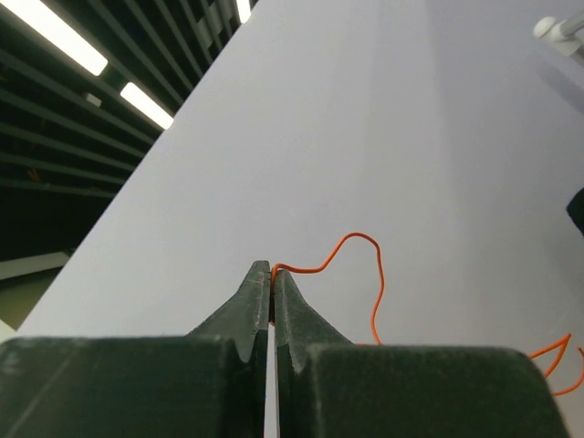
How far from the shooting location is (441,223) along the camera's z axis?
64.4 cm

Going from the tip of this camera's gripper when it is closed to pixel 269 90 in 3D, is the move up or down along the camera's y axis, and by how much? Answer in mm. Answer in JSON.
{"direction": "up", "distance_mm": 225}

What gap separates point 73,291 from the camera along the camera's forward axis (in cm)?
61.6

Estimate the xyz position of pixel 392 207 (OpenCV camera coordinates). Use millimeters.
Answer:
(161, -18, 642)

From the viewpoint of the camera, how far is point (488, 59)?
2.119ft

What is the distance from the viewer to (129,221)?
2.041 ft

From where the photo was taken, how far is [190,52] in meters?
2.92

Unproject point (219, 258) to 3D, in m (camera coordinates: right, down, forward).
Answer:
(-0.118, 0.064, 0.630)

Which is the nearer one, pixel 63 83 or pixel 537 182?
pixel 537 182

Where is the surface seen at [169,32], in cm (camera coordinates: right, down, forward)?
(-81.7, -123.9, 257.9)

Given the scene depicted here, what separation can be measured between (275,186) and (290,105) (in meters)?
0.13

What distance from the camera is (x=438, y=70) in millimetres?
643

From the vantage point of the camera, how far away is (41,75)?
1.82 m

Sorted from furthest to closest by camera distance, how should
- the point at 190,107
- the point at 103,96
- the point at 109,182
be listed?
the point at 109,182, the point at 103,96, the point at 190,107

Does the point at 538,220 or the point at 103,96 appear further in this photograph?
the point at 103,96

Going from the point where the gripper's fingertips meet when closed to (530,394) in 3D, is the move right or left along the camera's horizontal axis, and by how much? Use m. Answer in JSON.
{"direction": "right", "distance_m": 0.027}

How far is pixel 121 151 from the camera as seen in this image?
3.06 m

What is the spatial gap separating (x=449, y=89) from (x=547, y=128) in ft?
0.56

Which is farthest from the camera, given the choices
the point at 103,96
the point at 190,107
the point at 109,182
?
the point at 109,182

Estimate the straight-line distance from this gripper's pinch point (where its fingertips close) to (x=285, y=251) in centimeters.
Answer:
48.8

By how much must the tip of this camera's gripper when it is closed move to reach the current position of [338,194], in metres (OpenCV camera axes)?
(0.082, -0.059, 0.490)

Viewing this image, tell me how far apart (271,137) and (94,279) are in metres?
0.37

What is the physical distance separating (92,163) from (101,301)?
258.5cm

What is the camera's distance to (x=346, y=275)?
63.9cm

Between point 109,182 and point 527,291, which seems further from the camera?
point 109,182

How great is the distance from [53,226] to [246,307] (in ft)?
10.79

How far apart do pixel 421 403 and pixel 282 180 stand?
0.61m
